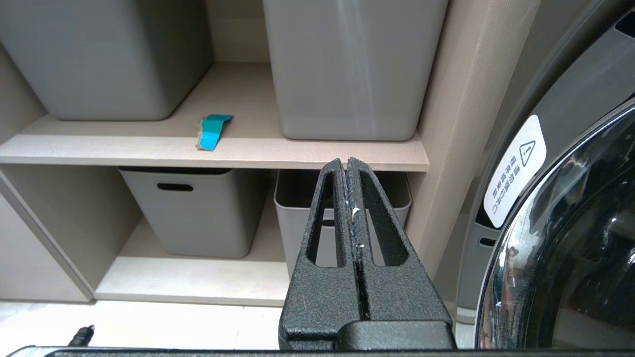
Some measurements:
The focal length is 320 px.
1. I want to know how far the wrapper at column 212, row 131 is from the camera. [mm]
557 mm
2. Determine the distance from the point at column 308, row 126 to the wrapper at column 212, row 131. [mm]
170 mm
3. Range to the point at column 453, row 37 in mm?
420 mm
